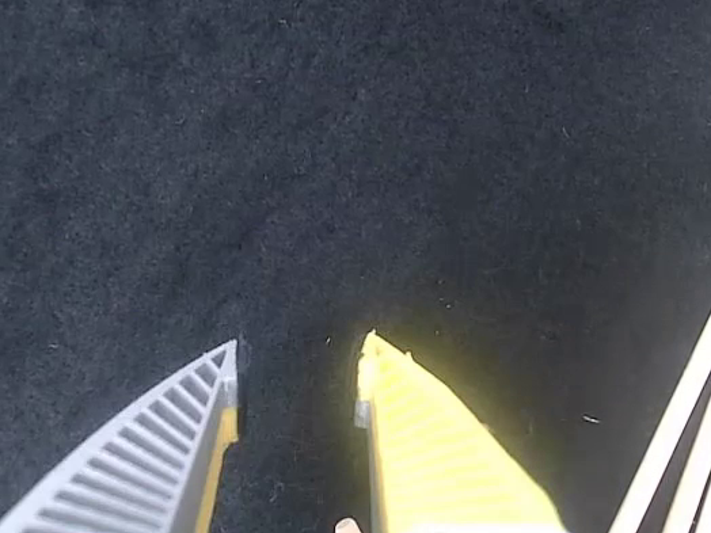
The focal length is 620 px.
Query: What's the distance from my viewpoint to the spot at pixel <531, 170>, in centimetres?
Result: It's about 17.6 cm away.
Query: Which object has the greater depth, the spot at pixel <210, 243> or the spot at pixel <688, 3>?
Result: The spot at pixel <688, 3> is farther.
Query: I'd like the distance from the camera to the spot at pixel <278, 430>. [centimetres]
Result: It's about 15.6 cm away.
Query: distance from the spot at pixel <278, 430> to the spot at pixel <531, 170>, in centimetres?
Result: Straight line: 9.9 cm.
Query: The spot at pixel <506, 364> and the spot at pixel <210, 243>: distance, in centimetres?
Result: roughly 8.5 cm
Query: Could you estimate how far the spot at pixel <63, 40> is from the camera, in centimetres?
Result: 15.6 cm, roughly.
